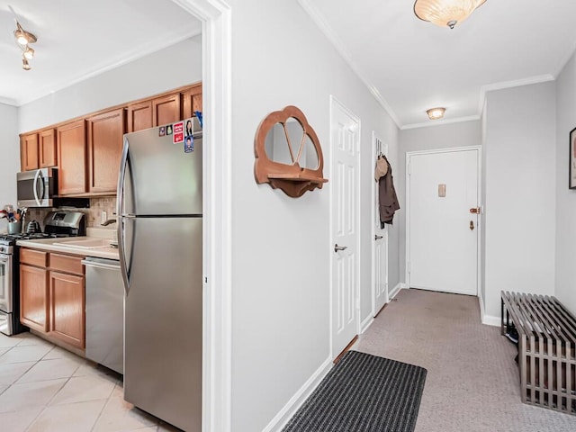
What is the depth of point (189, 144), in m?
1.565
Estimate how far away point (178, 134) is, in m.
1.601
